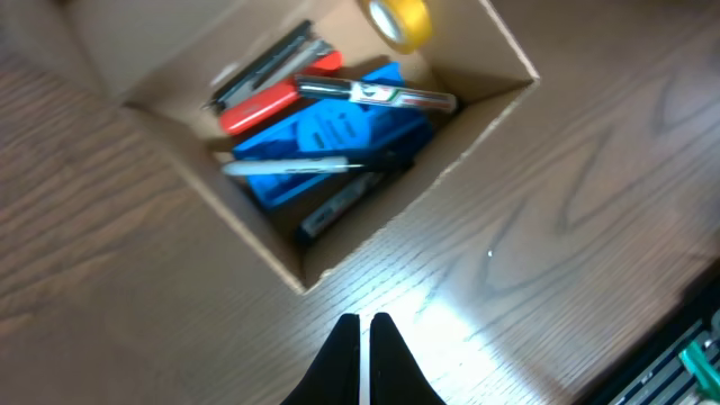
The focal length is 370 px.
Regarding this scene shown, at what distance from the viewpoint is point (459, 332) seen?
0.334 m

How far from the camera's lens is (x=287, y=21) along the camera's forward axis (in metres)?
0.259

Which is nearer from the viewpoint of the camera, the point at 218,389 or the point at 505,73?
the point at 505,73

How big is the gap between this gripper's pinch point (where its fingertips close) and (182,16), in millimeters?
183

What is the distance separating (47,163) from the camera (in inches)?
10.33

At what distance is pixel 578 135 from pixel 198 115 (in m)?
0.331

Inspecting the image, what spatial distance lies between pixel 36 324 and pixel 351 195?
25.4 cm

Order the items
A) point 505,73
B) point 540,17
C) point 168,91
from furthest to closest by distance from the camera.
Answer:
1. point 540,17
2. point 505,73
3. point 168,91

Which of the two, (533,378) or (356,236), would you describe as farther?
(533,378)

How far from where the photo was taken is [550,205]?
0.339m

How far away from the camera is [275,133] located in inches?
10.49

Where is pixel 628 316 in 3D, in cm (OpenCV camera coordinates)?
(27.0, 11.5, 36.7)

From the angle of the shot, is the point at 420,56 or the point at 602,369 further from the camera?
the point at 602,369

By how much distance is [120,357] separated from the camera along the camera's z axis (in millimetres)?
283

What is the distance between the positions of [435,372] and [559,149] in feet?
0.773

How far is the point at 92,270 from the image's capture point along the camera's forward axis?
10.77 inches

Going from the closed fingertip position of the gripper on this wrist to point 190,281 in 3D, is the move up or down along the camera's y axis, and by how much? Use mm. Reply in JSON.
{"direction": "down", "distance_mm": 28}

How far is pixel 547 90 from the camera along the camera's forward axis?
32.9cm

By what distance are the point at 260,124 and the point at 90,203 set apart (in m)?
0.139

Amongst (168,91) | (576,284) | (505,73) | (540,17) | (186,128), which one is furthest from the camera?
(576,284)

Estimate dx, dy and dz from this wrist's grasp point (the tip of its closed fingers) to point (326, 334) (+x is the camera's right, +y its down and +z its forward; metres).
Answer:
(-0.029, 0.078, 0.216)

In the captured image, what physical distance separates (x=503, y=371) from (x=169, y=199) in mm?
333

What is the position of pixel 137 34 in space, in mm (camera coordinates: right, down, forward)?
(-117, -88, 188)

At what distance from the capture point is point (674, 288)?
1.229 ft

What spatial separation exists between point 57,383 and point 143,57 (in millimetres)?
261

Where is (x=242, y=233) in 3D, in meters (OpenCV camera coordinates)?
(-0.062, 0.016, 0.188)

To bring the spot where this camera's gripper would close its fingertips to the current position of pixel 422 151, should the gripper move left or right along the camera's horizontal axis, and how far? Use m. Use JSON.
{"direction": "right", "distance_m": 0.048}
